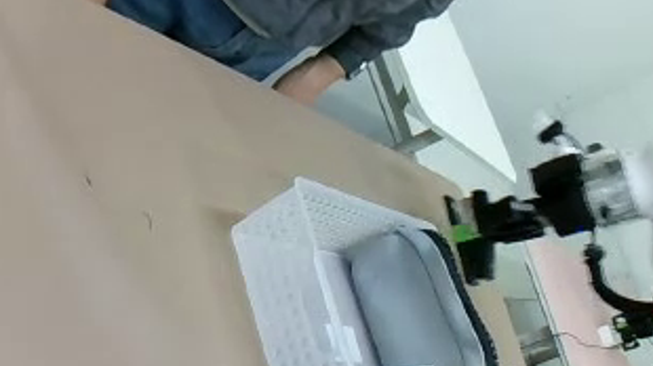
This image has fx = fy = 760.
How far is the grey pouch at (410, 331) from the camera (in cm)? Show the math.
Real size ≈ 9.9 cm
Endpoints: (378, 348), (470, 300)
Apparent size = √((470 − 378)² + (348 − 300)²) = 104 px
Distance from the camera = focal length × real size ÷ apparent size = 760 × 9.9 ÷ 104 = 72.3 cm
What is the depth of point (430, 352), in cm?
70.4
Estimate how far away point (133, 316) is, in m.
0.474
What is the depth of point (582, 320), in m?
2.386
